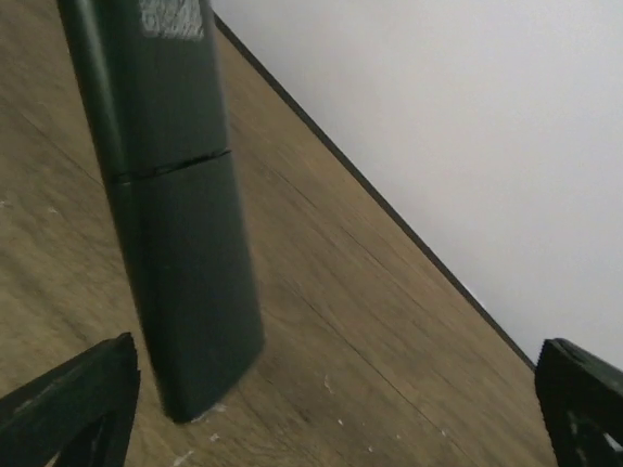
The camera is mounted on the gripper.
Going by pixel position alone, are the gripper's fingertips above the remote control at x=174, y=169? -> No.
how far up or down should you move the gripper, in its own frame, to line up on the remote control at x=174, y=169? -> 4.1 cm up.
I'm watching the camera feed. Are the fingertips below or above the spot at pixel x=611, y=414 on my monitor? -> Above.
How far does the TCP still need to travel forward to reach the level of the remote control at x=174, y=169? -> 1.4 cm.
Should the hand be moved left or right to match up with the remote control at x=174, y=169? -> Left.
